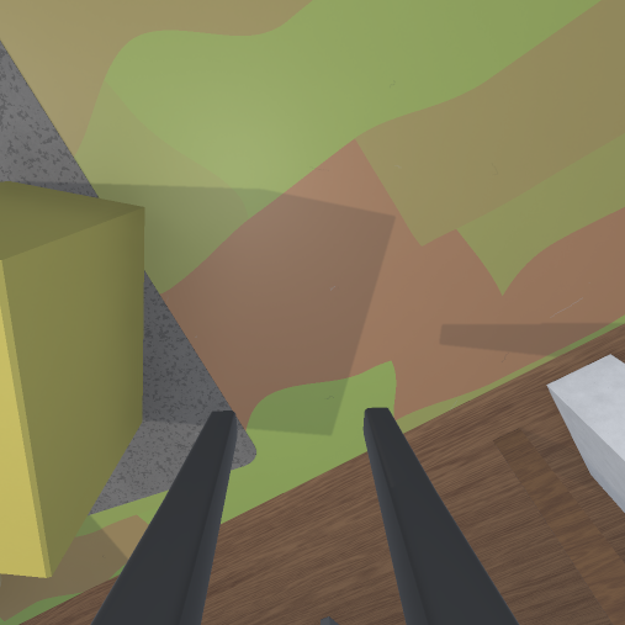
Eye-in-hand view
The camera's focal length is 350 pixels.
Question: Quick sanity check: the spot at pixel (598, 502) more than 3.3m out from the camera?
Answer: no

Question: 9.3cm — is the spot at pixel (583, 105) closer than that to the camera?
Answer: no

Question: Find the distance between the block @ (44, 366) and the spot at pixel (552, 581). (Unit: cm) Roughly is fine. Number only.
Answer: 250

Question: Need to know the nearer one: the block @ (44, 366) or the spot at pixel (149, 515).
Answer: block @ (44, 366)

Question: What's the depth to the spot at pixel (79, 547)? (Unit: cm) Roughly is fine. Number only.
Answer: 21

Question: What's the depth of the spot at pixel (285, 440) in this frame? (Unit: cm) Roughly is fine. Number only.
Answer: 18

